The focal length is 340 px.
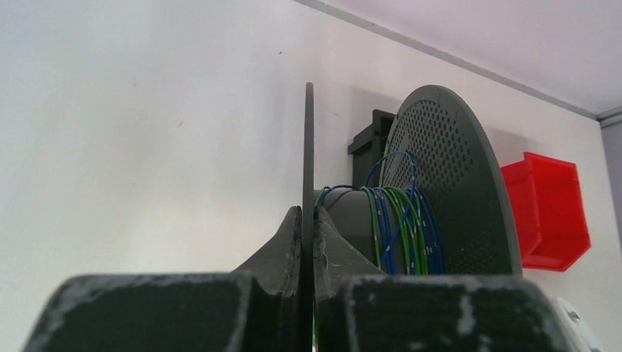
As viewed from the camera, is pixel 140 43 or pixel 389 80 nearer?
pixel 140 43

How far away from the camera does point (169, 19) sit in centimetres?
45.2

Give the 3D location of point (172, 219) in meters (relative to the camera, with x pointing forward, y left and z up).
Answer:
(0.393, 0.162, -0.051)

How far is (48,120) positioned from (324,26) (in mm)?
402

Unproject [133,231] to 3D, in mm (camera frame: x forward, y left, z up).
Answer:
(375, 199, -62)

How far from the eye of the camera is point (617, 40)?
572 mm

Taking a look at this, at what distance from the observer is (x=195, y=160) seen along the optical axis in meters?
0.419

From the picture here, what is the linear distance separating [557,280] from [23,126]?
0.822 metres

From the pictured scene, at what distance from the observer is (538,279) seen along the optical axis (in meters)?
0.577

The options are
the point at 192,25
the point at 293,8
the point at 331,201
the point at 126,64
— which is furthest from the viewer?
the point at 293,8

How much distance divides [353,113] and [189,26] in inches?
10.46

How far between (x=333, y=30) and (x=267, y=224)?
339 mm

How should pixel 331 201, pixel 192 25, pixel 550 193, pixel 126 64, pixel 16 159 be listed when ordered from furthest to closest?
pixel 550 193
pixel 192 25
pixel 126 64
pixel 16 159
pixel 331 201

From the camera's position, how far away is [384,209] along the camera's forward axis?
6.72 inches

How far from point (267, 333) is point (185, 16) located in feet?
1.670

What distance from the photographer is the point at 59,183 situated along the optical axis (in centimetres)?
36.1

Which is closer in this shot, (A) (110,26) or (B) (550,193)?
(A) (110,26)

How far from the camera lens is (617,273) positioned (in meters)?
0.658

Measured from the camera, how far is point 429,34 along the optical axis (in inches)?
24.13

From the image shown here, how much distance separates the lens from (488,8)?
0.540 m

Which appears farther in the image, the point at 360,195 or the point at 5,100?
the point at 5,100

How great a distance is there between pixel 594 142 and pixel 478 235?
84.9 centimetres

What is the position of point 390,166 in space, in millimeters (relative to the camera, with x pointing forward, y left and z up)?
(223, -53, 6)
